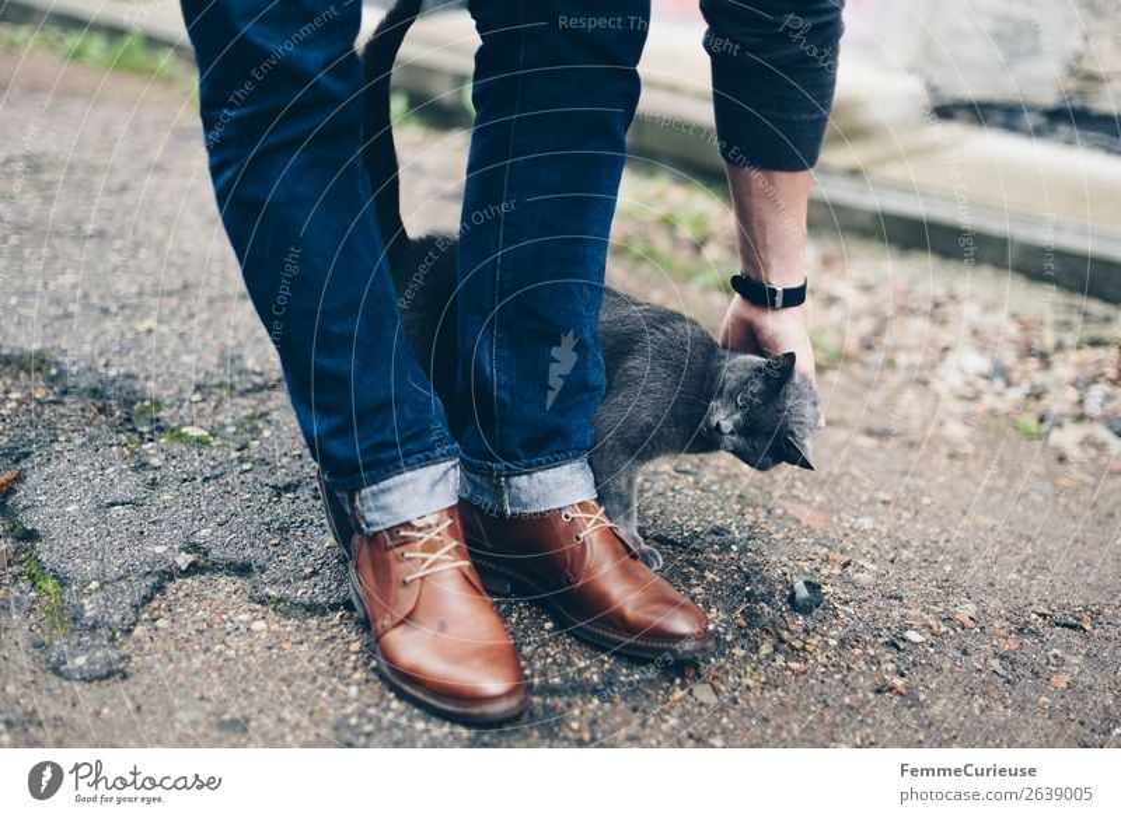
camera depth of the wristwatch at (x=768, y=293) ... 56.0 in
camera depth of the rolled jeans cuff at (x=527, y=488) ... 50.0 in
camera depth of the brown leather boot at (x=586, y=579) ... 49.7 in
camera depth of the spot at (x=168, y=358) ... 67.4 in
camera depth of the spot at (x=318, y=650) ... 48.5 in
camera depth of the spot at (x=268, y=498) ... 56.9 in
